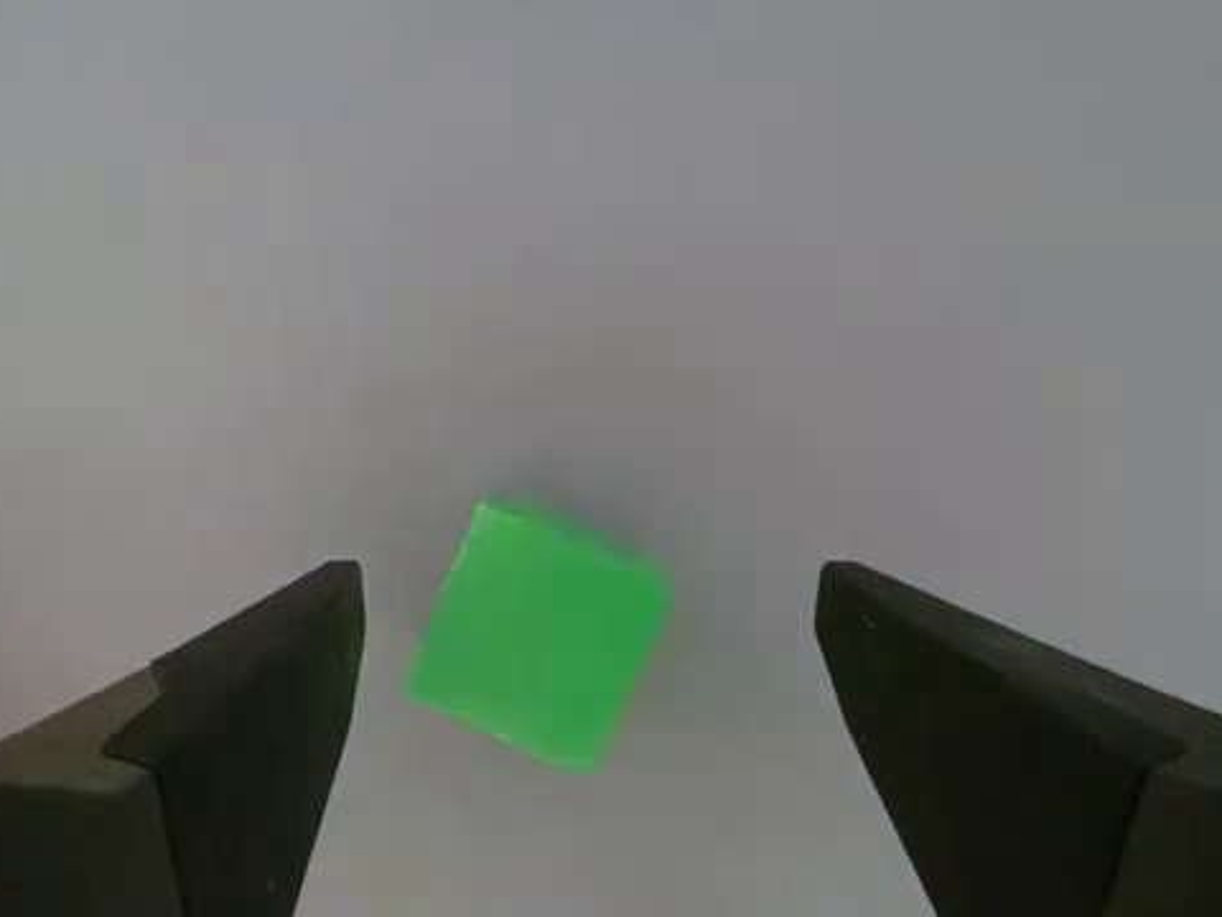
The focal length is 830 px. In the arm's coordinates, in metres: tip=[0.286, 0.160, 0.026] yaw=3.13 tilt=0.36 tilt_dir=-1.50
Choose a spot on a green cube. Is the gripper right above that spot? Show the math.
Green cube: pixel (538, 632)
Where the gripper would land: (591, 601)
Error right in the picture ≈ -0.008 m
Error up in the picture ≈ -0.004 m
Picture right, in the arm's axes = (cos(yaw), sin(yaw)) = (cos(3.13), sin(3.13)) = (-1.000, 0.012)
Picture up, in the arm's axes = (-sin(yaw), cos(yaw)) = (-0.012, -1.000)
Move = error right × picture right + error up × picture up = -0.008 × (-1.000, 0.012) + (-0.004) × (-0.012, -1.000) = (0.008, 0.004) m
New position = tip + move = (0.286, 0.160) + (0.008, 0.004) = (0.294, 0.164) m
Length of the move = √(0.008² + 0.004²) = 0.009 m
Lined up (within 0.02 m)? 0.009 < 0.02, so yes
